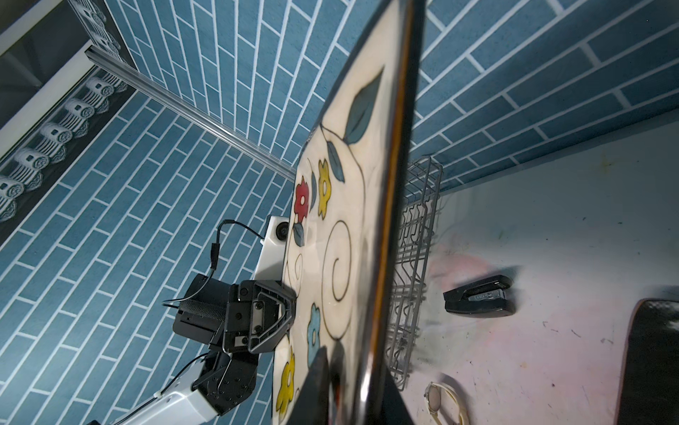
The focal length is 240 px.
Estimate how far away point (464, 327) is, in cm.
38.3
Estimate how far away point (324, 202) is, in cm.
12.0
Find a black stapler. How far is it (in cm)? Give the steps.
Location: (477, 300)
Opposite edges: (445, 301), (504, 295)
Span in the image = √((504 - 445)² + (301 - 295)²) = 59 px
Real span ≈ 8.8 cm
Depth = focal length × real span / span in the image = 240 × 8.8 / 59 = 35.8 cm
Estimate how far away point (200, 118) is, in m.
0.738
